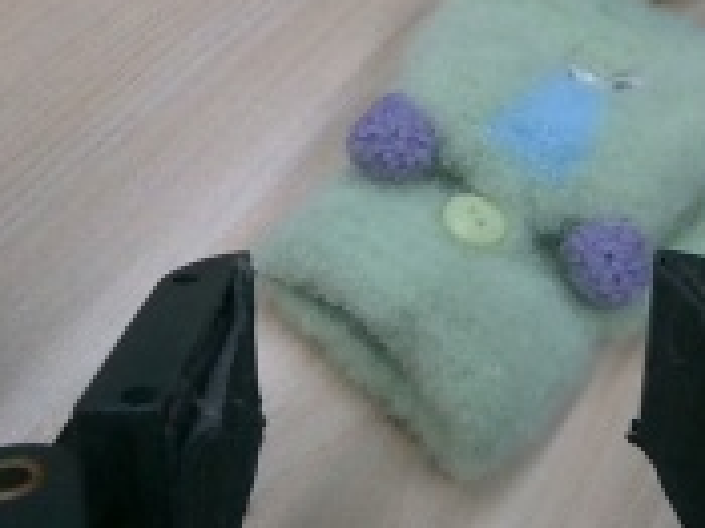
Taking depth into account, the surface at (356,417) and the surface at (14,429) are 5.6cm apart.
The camera sees the fuzzy green mitten at (541,219) at a depth of 15.5cm.
The picture puts the surface at (549,6) at a depth of 17.9cm.
Comparing how far the surface at (175,340) and the surface at (622,26) are from the camera, the farther is the surface at (622,26).
The surface at (356,417) has a depth from the camera of 15.4cm.
The 3D distance between the fuzzy green mitten at (541,219) and the surface at (566,312) comes to 1.7cm.
As the crow flies, the surface at (529,429) to the surface at (549,6) is 8.9cm.
